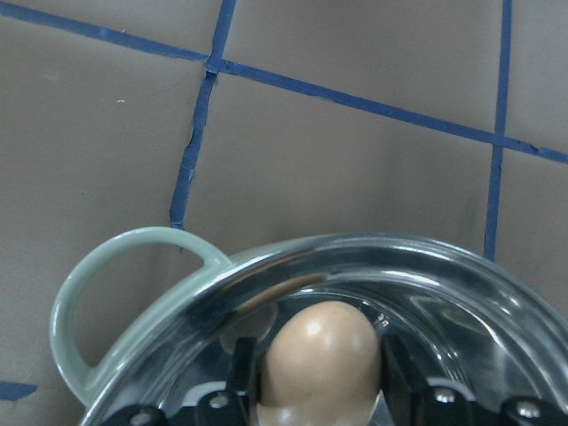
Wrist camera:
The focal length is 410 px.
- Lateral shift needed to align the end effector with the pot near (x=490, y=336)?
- About 9 cm to the right, I think.
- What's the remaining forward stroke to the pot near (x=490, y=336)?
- That'd be 4 cm.
